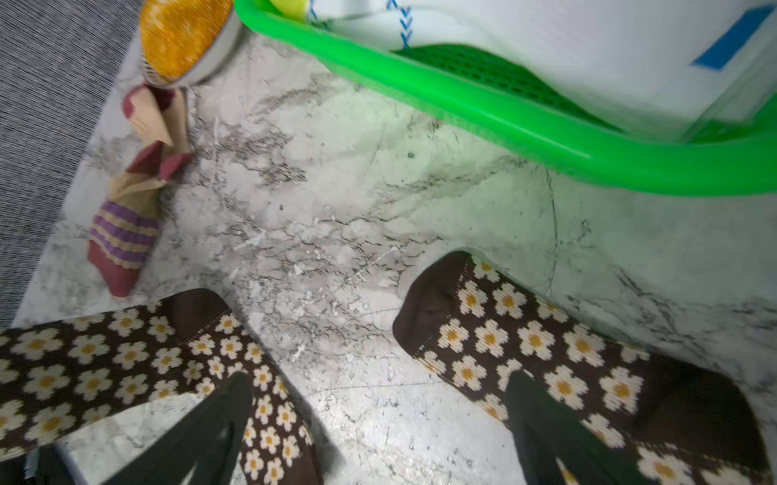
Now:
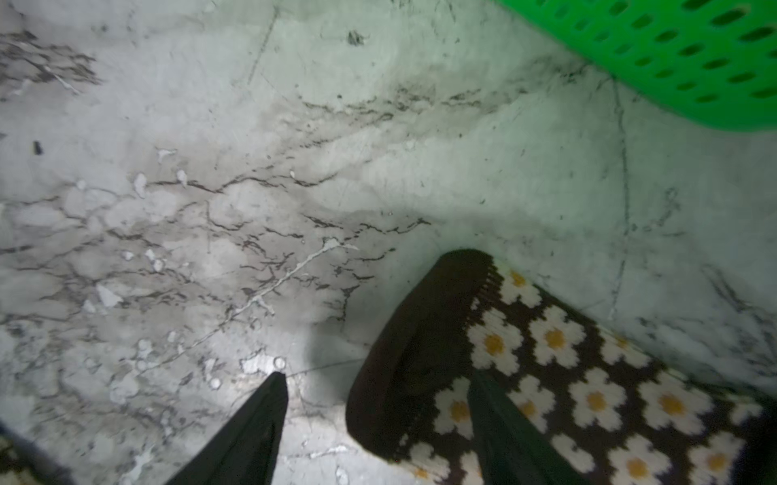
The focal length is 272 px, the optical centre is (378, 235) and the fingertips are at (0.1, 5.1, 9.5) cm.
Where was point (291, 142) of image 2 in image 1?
[379, 201]
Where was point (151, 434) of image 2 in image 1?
[306, 336]
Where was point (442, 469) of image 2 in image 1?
[442, 367]
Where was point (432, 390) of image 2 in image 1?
[438, 323]
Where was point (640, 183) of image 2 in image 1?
[564, 217]
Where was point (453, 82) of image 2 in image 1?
[457, 171]
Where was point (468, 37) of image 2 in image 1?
[465, 150]
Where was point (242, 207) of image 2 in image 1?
[356, 231]
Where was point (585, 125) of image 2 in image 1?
[529, 187]
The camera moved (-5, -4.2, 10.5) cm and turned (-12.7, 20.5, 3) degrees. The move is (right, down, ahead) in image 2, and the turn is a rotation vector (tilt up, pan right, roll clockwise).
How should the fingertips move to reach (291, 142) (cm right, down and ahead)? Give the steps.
Match in image 1: (379, 201)
Lens distortion: small
Corrected for the turn = (379, 201) rotated by (12.7, -20.5, -3) degrees = (270, 134)
Parallax in x = 270 - 291 = -21 px
Pixels from centre = 270 - 378 = -108 px
Depth = (focal length · move right - pixels from centre · move ahead) / parallax = (272 · (-5) - (-108) · 10.5) / (-21) = (-1360 - (-1134)) / (-21) = -226 / (-21) = 10.8 cm
Right of the camera ≈ -3.4 cm
Down from the camera ≈ -3.4 cm
Offset = (right, down, depth) - fingertips = (-3.4, -3.4, 10.8) - (0.1, 5.1, 9.5) = (-3.5, -8.5, 1.3) cm
Between the fingers? no
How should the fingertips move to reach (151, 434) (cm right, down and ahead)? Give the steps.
Match in image 1: (306, 336)
Lens distortion: small
Corrected for the turn = (306, 336) rotated by (12.7, -20.5, -3) degrees = (199, 289)
Parallax in y = 289 - 434 = -145 px
Pixels from centre = 289 - 235 = 54 px
Depth = (focal length · move down - pixels from centre · move ahead) / parallax = (272 · (-4.2) - 54 · 10.5) / (-145) = (-1142.4 - 567) / (-145) = -1709.4 / (-145) = 11.8 cm
Right of the camera ≈ -9.8 cm
Down from the camera ≈ 8.1 cm
Offset = (right, down, depth) - fingertips = (-9.8, 8.1, 11.8) - (0.1, 5.1, 9.5) = (-9.9, 3.0, 2.3) cm
Between the fingers? no
